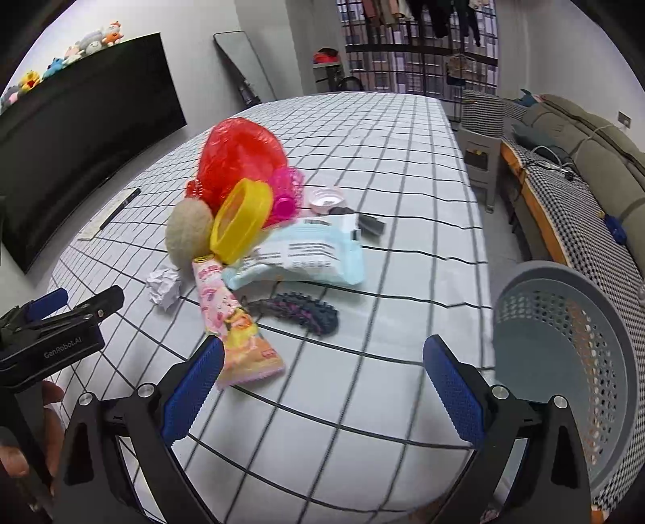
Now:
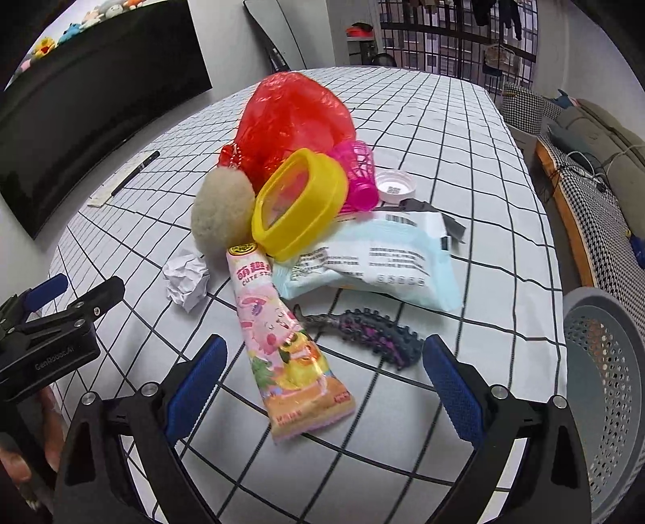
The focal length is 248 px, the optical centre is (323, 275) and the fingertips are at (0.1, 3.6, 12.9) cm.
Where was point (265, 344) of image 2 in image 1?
[216, 320]
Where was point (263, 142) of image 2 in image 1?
[218, 177]
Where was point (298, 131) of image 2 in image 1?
[245, 165]
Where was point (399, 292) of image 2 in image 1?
[311, 274]
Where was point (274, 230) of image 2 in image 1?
[222, 240]
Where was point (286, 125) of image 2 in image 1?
[235, 161]
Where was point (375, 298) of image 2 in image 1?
[304, 286]
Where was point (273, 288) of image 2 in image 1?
[221, 280]
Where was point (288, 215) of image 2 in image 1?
[229, 228]
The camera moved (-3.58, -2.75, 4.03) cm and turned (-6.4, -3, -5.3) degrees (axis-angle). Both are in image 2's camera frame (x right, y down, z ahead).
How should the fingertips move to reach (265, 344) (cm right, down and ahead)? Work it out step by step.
Match in image 1: (216, 320)
Lens distortion: small
Without the rotation = (216, 320) rotated by (6.4, 3, 5.3) degrees = (230, 282)
Shift in y = 282 - 344 = -62 px
Pixels from centre = 282 - 275 = 7 px
Depth = (focal length · move down - pixels from centre · move ahead) / shift = (248 · (-2.75) - 7 · 4.03) / (-62) = (-682 - 28.21) / (-62) = -710.21 / (-62) = 11.5 cm
Right of the camera ≈ -2.8 cm
Down from the camera ≈ 3.4 cm
From the fingertips = (right, down, depth) - fingertips = (-2.8, 3.4, 11.5) - (0.1, 3.6, 12.9) = (-2.9, -0.2, -1.4) cm
Is that point where the fingertips would close? maybe
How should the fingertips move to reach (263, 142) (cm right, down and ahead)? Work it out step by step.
Match in image 1: (218, 177)
Lens distortion: too large to triangulate
Estimated depth ≈ 15.9 cm
Right of the camera ≈ -4.4 cm
Down from the camera ≈ -9.7 cm
From the fingertips = (right, down, depth) - fingertips = (-4.4, -9.7, 15.9) - (0.1, 3.6, 12.9) = (-4.5, -13.3, 3.0) cm
Is that point where the fingertips would close? no
